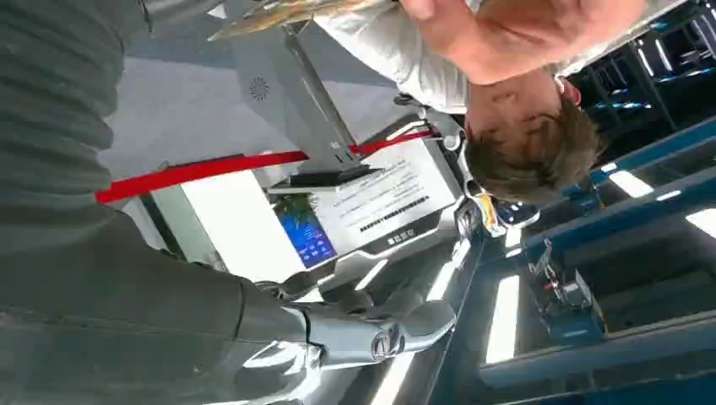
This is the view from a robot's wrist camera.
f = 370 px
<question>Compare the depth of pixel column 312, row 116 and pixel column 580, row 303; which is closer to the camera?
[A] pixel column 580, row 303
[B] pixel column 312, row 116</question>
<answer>B</answer>
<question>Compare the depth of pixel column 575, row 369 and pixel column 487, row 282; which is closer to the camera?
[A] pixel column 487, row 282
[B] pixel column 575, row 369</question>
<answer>B</answer>
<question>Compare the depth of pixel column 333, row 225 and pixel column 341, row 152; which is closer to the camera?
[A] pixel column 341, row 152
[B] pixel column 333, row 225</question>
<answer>A</answer>
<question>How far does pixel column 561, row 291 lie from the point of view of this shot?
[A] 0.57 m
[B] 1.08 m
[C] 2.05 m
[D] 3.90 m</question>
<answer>C</answer>
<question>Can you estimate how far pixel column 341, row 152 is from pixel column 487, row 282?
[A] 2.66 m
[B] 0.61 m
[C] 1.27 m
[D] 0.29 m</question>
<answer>A</answer>
